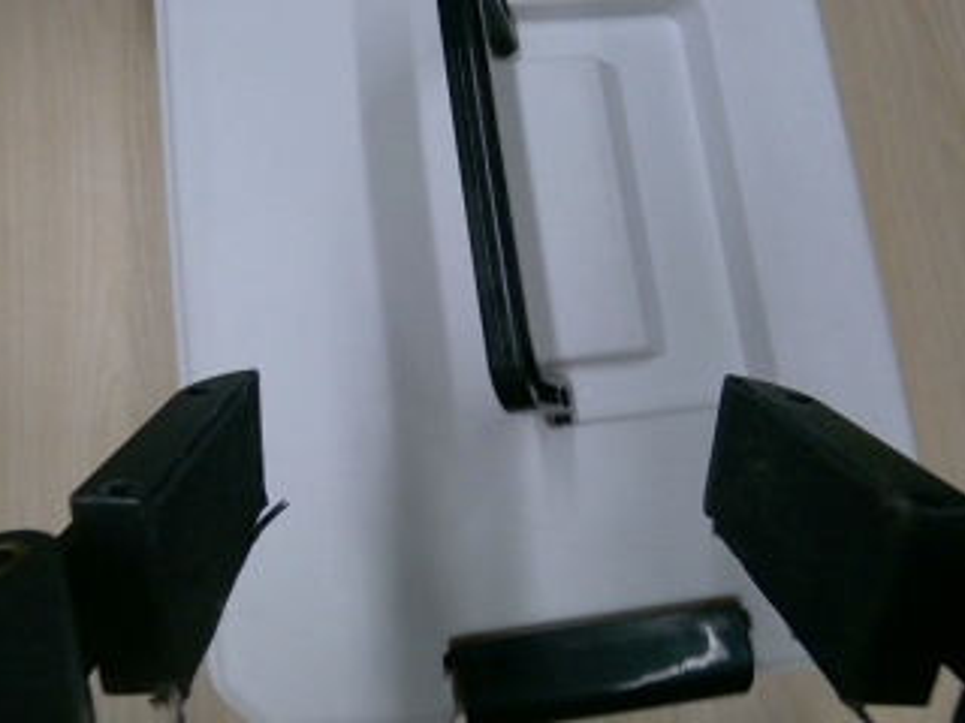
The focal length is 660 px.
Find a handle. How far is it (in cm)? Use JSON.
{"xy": [493, 224], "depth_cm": 15.5}
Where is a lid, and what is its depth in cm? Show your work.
Pixel: (357, 302)
Endpoints: (186, 369), (887, 322)
Size in pixels = √((887 − 186)² + (369 − 322)²) = 703 px
Actual size ≈ 18.4 cm
Depth = focal length × actual size / size in pixels = 660 × 18.4 / 703 = 17.3 cm
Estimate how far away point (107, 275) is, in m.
0.295
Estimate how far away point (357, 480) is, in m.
0.151
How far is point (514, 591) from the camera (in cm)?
15.0
